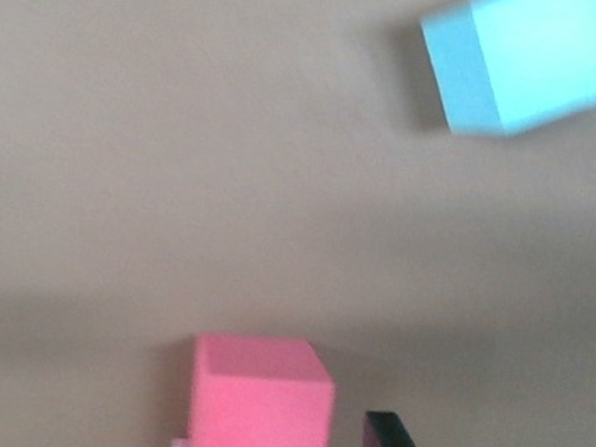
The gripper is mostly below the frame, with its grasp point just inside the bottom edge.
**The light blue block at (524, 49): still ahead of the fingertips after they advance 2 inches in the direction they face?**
Yes

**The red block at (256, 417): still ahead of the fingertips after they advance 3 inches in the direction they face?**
Yes

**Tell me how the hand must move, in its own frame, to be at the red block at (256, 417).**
Right: 1 inch, down: 2 inches, forward: 5 inches

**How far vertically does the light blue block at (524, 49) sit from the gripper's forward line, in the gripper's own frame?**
Up: 5 inches

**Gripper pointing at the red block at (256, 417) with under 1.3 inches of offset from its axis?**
No

